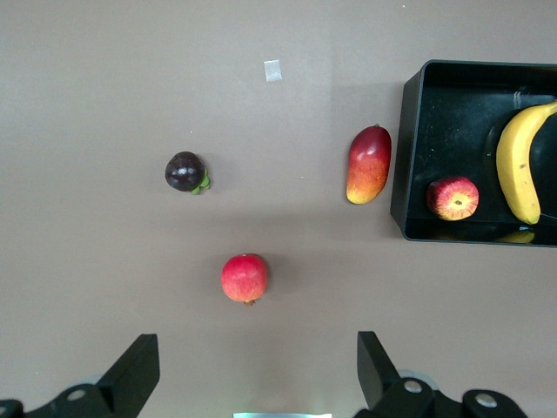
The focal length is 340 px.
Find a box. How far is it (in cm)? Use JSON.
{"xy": [488, 66], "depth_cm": 42.7}
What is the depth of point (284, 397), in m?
0.657
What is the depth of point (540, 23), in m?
0.501
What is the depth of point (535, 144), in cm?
54.2
